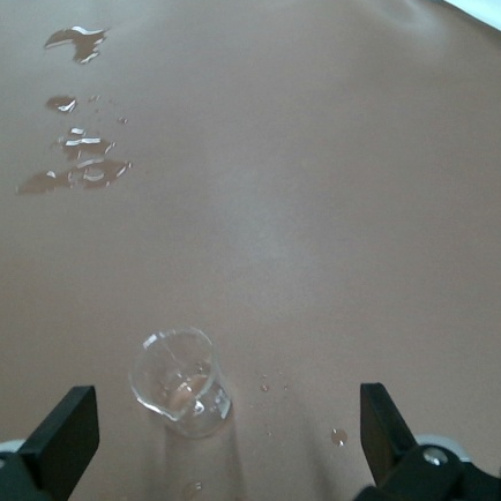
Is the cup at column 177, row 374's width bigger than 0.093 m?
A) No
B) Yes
A) No
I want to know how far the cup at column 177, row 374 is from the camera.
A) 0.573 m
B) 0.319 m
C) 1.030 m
B) 0.319 m
